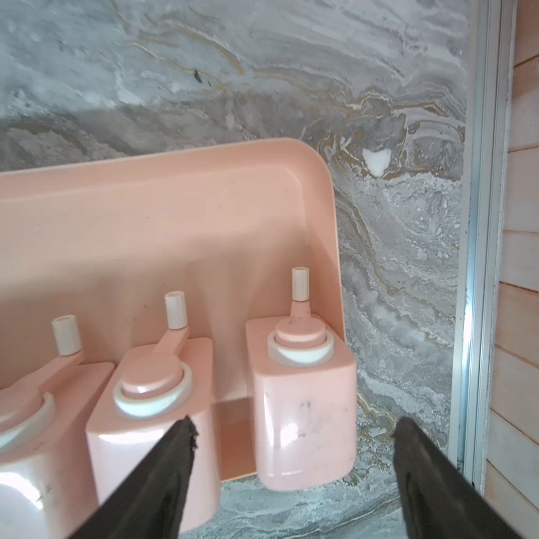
* **lateral correction for the pink tray located at (12, 249):** left
* **the pink tray located at (12, 249) forward separation from fingertips along the tool axis:** 10.1 centimetres
